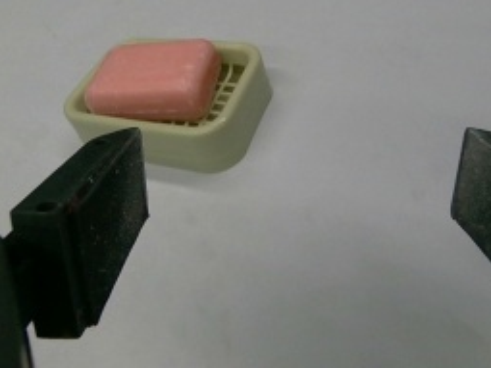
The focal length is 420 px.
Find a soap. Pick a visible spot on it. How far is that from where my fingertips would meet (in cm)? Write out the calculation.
Where the fingertips would meet: at (298, 161), depth ≈ 11.2 cm
Soap: at (151, 79), depth ≈ 24.9 cm
Forward = object depth - fingertip depth = 24.9 - 11.2 = 13.7 cm
Right of the fingertips ≈ -7.7 cm
Down from the fingertips ≈ -4.0 cm
Distance = sqrt(forward^2 + right^2 + down^2) = sqrt(13.7^2 + (-7.7)^2 + (-4.0)^2) = 16.2 cm
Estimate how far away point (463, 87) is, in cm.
25.7
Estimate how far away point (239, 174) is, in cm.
24.6
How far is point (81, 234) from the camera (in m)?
0.068
